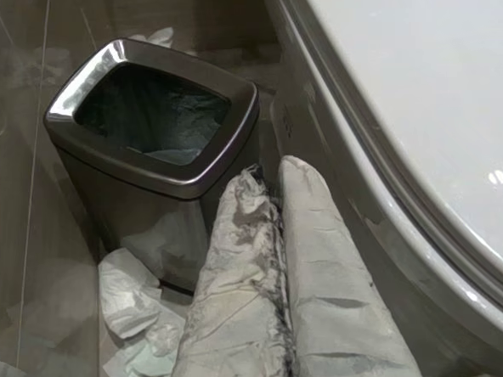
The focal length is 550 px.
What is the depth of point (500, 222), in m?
0.37
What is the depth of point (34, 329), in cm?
56.1
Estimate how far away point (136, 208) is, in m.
0.69
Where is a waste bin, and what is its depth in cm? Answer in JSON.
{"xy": [152, 113], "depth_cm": 76.8}
